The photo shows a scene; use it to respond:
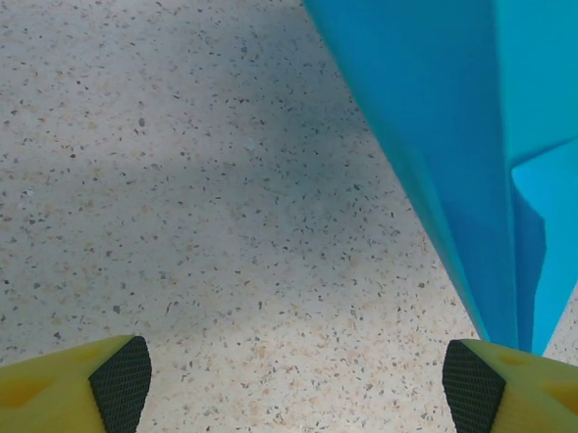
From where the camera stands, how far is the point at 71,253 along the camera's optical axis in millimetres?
193

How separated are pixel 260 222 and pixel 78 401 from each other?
162 millimetres

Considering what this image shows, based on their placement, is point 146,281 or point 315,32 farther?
point 315,32

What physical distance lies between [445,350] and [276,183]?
0.478 feet

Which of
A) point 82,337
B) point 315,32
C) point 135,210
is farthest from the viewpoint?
point 315,32

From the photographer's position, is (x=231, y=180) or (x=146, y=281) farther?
(x=231, y=180)

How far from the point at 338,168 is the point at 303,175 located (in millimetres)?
25

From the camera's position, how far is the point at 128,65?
0.750 ft

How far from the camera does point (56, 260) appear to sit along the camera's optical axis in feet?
0.623

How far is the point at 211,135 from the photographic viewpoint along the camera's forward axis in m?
0.230

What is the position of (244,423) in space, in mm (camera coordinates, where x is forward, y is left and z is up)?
(192, 22, -105)

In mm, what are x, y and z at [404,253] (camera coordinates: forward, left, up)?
(244, -74, -24)

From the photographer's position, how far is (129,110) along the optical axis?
0.221m

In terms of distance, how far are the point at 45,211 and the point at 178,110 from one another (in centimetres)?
9.1

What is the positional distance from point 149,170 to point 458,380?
18.5 cm

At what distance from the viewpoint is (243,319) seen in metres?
0.206

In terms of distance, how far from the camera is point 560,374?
6.9 centimetres

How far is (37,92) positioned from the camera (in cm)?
21.0

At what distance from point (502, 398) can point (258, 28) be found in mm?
259

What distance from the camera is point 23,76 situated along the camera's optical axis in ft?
0.690

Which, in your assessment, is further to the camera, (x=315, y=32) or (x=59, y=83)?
(x=315, y=32)

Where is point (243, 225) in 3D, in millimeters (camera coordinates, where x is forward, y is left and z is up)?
(221, 26, -5)

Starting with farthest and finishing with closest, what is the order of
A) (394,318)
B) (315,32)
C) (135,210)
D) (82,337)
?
1. (315,32)
2. (394,318)
3. (135,210)
4. (82,337)
